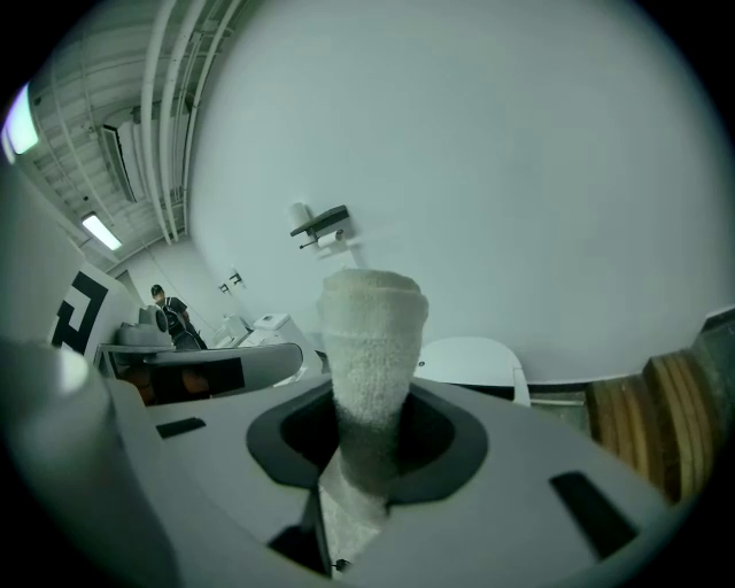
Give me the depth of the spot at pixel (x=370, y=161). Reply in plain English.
The distance between the lens and the spot at pixel (x=370, y=161) is 483 mm.
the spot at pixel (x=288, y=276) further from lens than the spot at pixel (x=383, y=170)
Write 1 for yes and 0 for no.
1
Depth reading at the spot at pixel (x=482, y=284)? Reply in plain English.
The scene depth at the spot at pixel (x=482, y=284) is 508 mm.
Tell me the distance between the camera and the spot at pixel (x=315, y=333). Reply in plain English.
The spot at pixel (x=315, y=333) is at a depth of 1398 mm.
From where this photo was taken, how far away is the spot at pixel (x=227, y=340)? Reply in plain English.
The spot at pixel (x=227, y=340) has a depth from the camera of 1984 mm.
